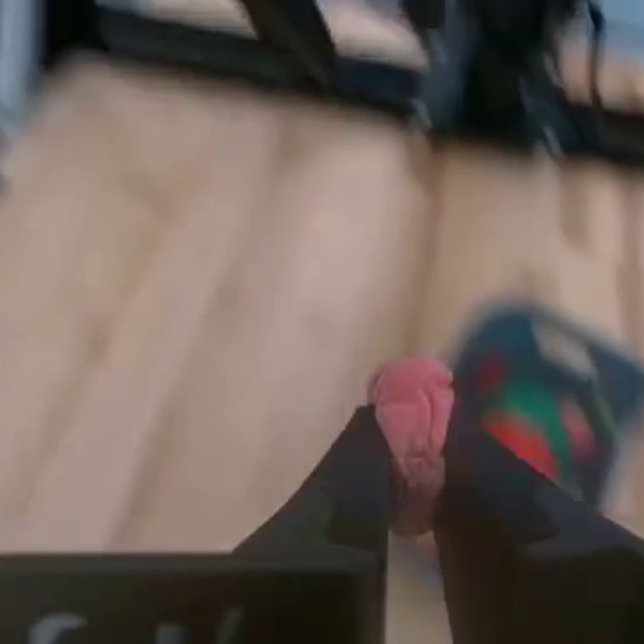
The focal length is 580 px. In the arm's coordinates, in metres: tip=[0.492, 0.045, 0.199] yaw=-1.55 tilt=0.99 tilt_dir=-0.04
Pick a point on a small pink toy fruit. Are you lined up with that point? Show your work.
Small pink toy fruit: pixel (412, 415)
Where the gripper would land, going straight down: (411, 425)
Offset right in the picture ≈ -0.002 m
Offset up in the picture ≈ -0.004 m
Picture right, in the arm's axes = (cos(yaw), sin(yaw)) = (cos(-1.55), sin(-1.55)) = (0.021, -1.000)
Picture up, in the arm's axes = (-sin(yaw), cos(yaw)) = (1.000, 0.021)
Move = offset right × picture right + offset up × picture up = -0.002 × (0.021, -1.000) + (-0.004) × (1.000, 0.021) = (-0.004, 0.002) m
Target = tip + move = (0.492, 0.045) + (-0.004, 0.002) = (0.488, 0.047) m
Distance to move = √((-0.004)² + 0.002²) = 0.004 m
Lined up (within 0.02 m)? 0.004 < 0.02, so yes
